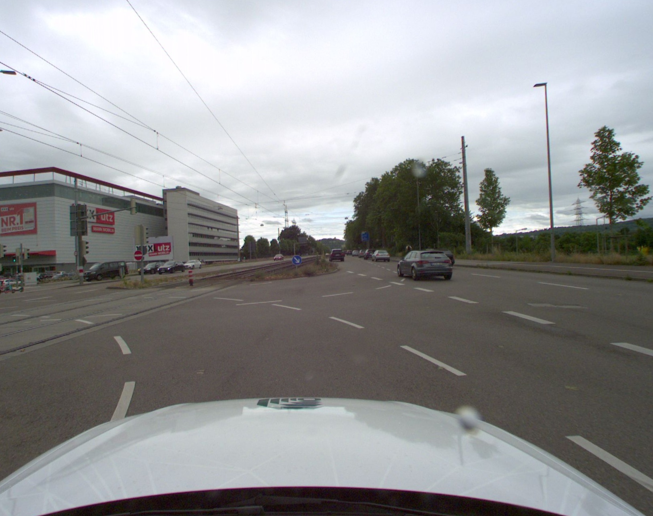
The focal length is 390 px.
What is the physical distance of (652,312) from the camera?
898 cm

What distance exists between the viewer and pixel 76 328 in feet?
26.5

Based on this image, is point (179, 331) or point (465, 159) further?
point (465, 159)

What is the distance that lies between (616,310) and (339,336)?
6439mm

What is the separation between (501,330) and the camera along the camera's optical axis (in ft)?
24.2

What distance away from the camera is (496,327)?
763 cm

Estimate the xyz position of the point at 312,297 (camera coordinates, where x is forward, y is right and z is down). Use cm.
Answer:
(1275, -53, 127)

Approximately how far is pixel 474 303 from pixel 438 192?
4729 cm

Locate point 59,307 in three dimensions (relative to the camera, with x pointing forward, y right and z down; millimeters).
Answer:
(12083, -8898, 1637)

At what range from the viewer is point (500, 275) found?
2042 centimetres

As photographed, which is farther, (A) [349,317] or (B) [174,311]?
(B) [174,311]

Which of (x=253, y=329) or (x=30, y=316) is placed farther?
(x=30, y=316)

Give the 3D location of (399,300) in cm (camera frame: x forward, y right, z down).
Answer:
(1166, 202, 121)

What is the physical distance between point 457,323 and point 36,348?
7.76 meters

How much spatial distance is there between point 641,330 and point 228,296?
11.0m

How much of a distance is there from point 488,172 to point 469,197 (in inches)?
172

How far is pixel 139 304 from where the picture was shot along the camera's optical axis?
1214 centimetres

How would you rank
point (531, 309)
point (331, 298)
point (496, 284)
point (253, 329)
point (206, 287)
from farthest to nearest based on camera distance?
point (206, 287) → point (496, 284) → point (331, 298) → point (531, 309) → point (253, 329)

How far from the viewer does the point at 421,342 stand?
6436 mm

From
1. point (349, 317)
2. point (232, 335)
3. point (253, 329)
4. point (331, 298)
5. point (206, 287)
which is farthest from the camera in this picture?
point (206, 287)

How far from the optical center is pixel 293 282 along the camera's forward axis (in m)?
19.3

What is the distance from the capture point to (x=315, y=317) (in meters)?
8.95

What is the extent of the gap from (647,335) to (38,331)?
11.3 m
